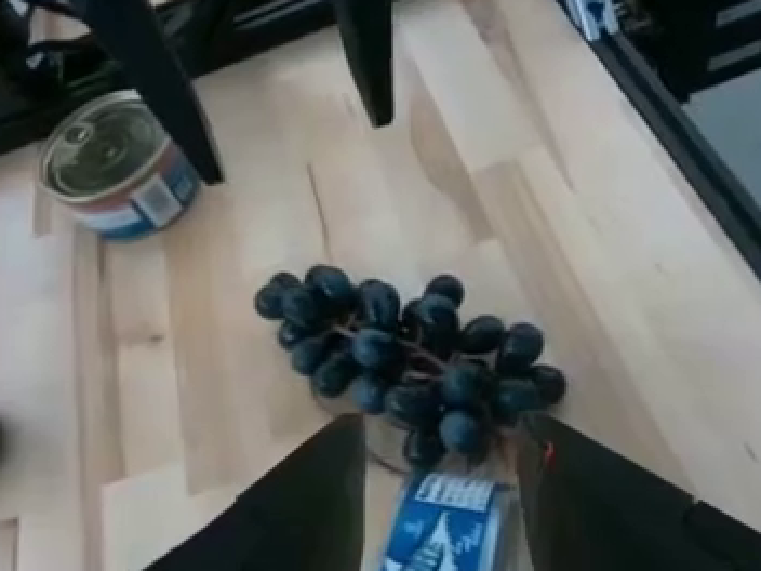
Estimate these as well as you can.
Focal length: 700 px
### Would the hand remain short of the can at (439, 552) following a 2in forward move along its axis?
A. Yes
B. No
A.

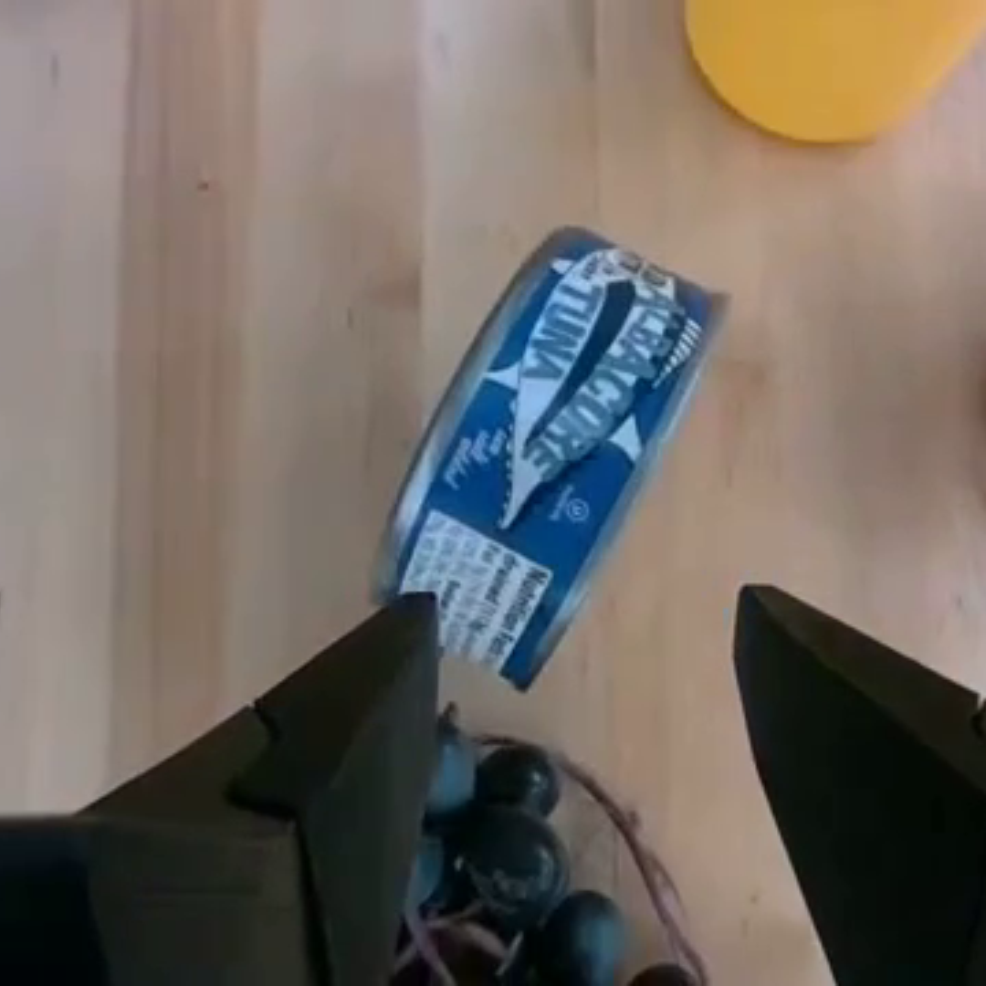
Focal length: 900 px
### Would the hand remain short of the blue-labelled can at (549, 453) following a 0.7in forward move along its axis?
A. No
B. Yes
B.

